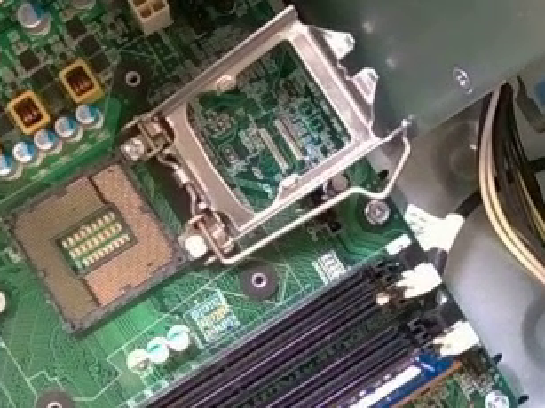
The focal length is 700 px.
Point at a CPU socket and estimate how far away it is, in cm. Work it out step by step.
Location: (100, 240)
Opposite edges: (60, 187), (131, 300)
Apparent span = sqrt((131 - 60)^2 + (300 - 187)^2) = 133 px
Physical span ≈ 4.1 cm
Depth = focal length * physical span / apparent span = 700 * 4.1 / 133 = 21.6 cm
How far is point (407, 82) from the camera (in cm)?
18.3
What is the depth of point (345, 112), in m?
0.200
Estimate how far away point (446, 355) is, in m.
0.201
